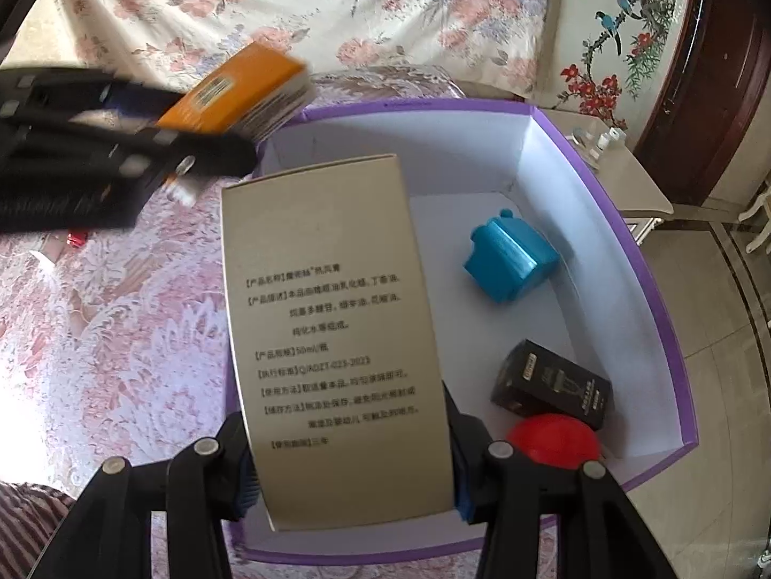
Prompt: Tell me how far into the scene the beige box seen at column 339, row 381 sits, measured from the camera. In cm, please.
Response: ~7.9 centimeters

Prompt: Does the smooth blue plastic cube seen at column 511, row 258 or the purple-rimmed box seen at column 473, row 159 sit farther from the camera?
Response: the purple-rimmed box

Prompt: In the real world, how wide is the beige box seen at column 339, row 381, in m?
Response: ~0.050 meters

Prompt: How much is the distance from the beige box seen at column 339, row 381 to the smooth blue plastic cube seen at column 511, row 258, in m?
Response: ~0.206 meters

